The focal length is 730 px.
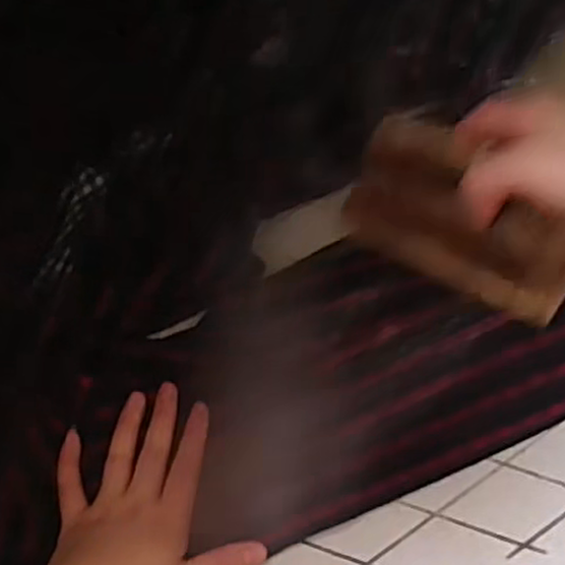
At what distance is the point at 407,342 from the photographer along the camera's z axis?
470 millimetres

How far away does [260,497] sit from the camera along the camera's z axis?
0.422 meters

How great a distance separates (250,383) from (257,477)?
0.060 metres

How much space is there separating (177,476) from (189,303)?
113mm

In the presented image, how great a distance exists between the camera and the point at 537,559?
40.7 centimetres

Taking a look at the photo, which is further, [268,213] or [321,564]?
[268,213]

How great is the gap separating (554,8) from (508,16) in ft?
0.097

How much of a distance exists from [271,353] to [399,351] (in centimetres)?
8.0

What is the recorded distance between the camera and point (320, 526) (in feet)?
1.371

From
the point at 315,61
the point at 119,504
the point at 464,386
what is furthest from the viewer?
the point at 315,61

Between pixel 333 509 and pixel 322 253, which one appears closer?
pixel 333 509

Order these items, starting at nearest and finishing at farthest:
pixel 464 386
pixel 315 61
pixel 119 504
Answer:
pixel 119 504 < pixel 464 386 < pixel 315 61

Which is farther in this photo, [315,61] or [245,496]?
[315,61]

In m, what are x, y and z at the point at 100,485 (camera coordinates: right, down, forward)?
(-0.111, 0.123, 0.422)

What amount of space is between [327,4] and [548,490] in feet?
1.086

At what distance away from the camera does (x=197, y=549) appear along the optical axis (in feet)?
1.326

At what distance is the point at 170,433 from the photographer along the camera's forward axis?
0.437 m

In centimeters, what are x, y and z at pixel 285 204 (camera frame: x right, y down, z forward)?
(0.0, -4.7, 49.3)

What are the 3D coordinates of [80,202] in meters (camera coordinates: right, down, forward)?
(-0.130, -0.049, 0.473)

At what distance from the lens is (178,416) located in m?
0.444

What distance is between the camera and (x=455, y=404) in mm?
447

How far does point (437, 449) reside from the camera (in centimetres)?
43.5

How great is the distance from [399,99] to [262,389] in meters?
0.210
